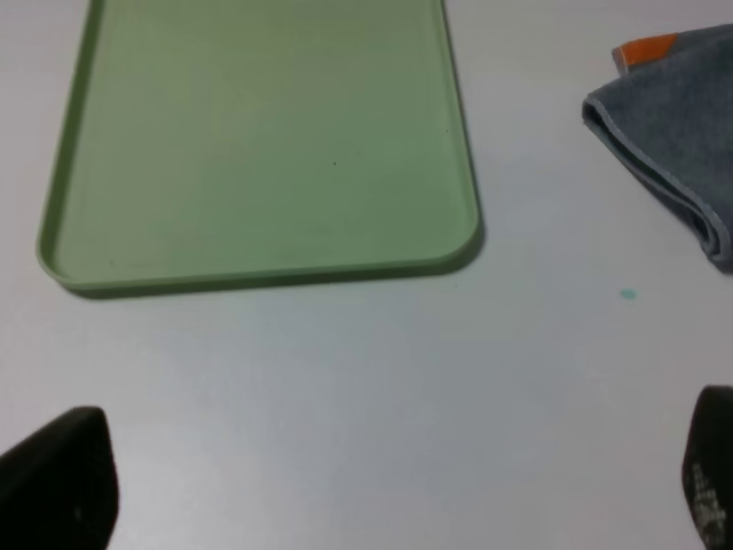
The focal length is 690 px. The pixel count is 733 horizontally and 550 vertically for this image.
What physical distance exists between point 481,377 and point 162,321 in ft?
0.616

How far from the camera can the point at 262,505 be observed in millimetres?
353

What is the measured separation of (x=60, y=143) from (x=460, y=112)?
273 millimetres

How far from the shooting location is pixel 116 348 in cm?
40.2

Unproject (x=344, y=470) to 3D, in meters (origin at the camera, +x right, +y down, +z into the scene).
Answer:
(-0.011, 0.102, 0.361)

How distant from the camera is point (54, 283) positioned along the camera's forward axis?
42.6 centimetres

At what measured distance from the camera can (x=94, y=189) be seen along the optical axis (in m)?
0.461

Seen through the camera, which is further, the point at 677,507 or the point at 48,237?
the point at 48,237

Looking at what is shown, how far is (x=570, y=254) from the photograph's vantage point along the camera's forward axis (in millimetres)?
424

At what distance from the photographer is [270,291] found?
41.8 cm

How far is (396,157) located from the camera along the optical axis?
0.466 m

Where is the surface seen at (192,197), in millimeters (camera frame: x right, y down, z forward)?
(-113, -49, 455)

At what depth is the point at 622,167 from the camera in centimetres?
45.7

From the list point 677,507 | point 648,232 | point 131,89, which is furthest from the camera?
point 131,89

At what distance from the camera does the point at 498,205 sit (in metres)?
0.446

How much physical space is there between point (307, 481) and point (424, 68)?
1.003 ft

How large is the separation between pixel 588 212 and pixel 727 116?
0.376 feet

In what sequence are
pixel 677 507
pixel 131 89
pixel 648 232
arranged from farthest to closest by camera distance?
pixel 131 89
pixel 648 232
pixel 677 507

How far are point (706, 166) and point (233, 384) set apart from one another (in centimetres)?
31.4

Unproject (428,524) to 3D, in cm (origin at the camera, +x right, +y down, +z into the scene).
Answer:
(3.1, 12.4, 34.6)

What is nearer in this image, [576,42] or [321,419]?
[321,419]

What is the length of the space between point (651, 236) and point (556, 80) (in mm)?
141

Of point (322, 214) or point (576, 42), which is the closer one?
point (322, 214)
